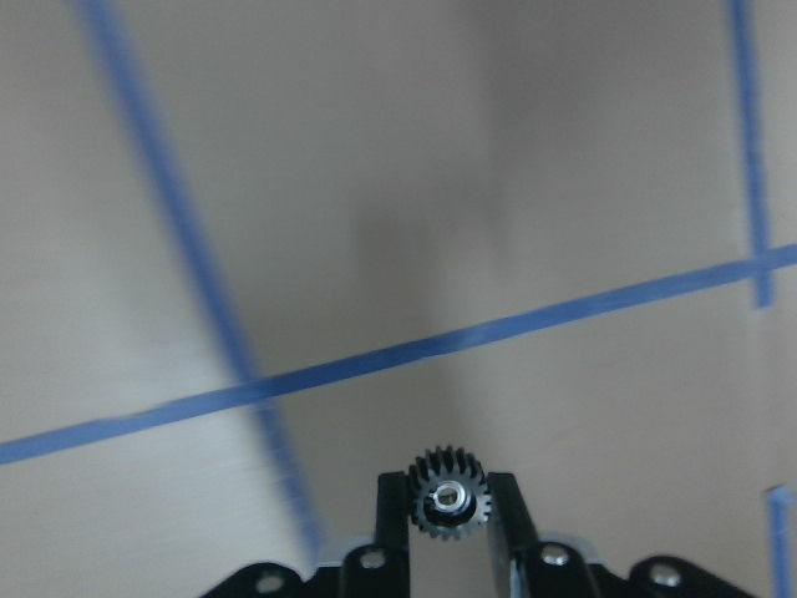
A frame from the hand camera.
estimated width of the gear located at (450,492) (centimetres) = 2
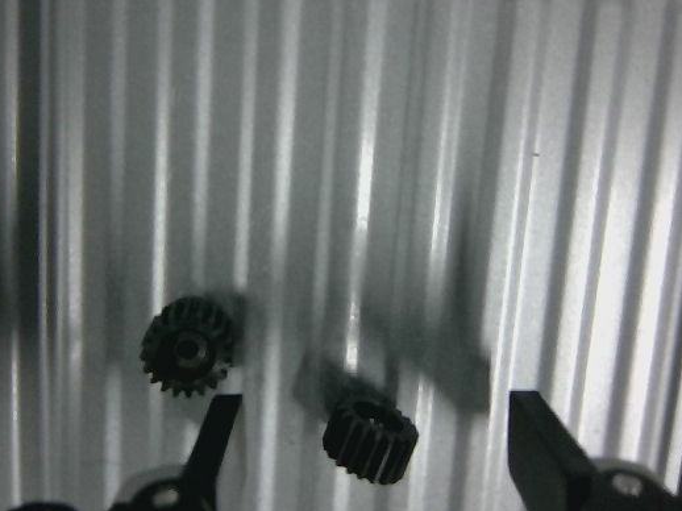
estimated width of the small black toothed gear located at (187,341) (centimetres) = 2
